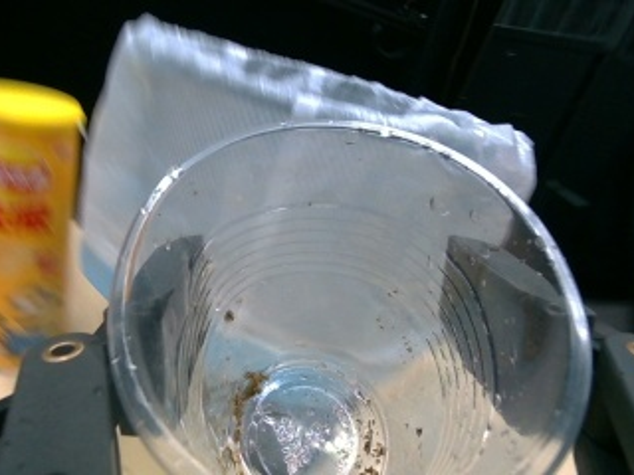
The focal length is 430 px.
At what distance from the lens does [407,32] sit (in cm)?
155.1

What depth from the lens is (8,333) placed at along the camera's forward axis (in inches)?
12.14

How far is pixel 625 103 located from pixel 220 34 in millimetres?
1376

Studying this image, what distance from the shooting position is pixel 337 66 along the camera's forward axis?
4.976 ft

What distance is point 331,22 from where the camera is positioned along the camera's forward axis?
141.9 centimetres

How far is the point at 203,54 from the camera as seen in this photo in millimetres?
181

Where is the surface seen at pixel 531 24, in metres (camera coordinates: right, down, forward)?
(0.784, -0.781, 1.628)

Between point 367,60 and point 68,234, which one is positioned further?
point 367,60

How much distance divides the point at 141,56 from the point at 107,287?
5.35 inches

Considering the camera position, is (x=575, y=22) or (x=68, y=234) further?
(x=575, y=22)

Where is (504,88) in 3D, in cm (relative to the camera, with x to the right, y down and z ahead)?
(66.3, -53.3, 157.8)

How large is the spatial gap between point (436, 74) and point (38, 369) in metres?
1.70

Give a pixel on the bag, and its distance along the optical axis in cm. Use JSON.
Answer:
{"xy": [167, 119], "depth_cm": 19.9}

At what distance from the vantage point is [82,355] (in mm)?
67

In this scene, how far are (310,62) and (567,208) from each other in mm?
1063

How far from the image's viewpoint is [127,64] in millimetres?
199

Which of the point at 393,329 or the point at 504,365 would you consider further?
the point at 393,329

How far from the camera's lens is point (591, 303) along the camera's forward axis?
217.5cm
